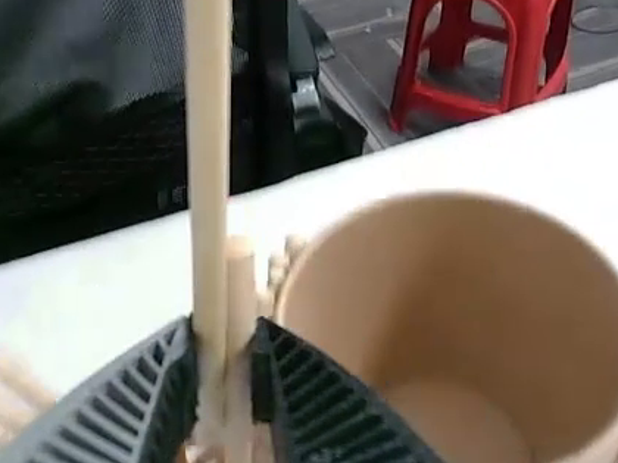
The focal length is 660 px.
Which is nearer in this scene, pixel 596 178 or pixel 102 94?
pixel 596 178

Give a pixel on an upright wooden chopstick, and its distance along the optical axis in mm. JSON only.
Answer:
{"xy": [208, 78], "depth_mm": 105}

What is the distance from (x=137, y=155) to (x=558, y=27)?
1170 mm

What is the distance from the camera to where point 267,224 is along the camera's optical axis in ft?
1.384

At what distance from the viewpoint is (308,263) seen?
15.7 cm

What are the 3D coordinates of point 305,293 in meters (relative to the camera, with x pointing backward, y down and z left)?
(-0.159, 0.015, 0.001)

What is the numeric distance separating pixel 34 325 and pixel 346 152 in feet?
1.703

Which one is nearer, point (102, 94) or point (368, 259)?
point (368, 259)

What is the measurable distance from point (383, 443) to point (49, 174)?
25.19 inches

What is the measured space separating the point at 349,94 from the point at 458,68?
28.1cm

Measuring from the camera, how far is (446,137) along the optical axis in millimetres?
468

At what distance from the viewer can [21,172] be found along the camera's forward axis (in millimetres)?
658

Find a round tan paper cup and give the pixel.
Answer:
(465,344)

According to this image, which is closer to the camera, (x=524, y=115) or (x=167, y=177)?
(x=524, y=115)

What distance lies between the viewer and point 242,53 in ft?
2.014

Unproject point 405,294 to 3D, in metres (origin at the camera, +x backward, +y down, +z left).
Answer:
(-0.185, 0.017, -0.026)

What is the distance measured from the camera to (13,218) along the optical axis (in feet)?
2.226

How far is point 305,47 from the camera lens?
0.741 meters

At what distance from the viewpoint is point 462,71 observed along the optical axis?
1.672 metres
